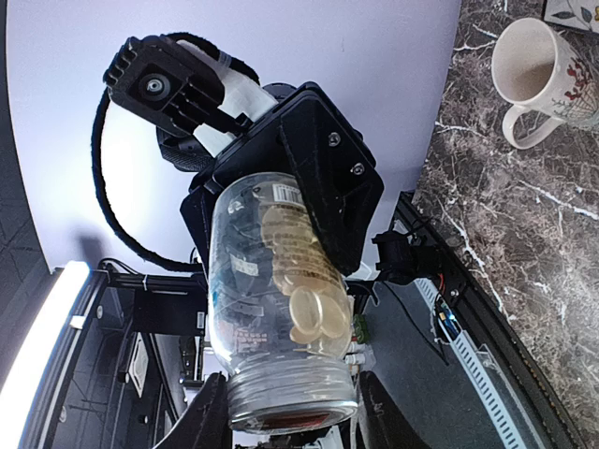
Scanning this image right to left, as in Arabic, would you reach the mug after or before the centre? Before
If the jar slid into the mug, which way would the mug get knocked from the camera's view, right or left? Right
Would the jar need a longer hook than the mug to pull it in to the camera? No
Would the mug lead if the mug and the jar got reeled in toward the camera together? No
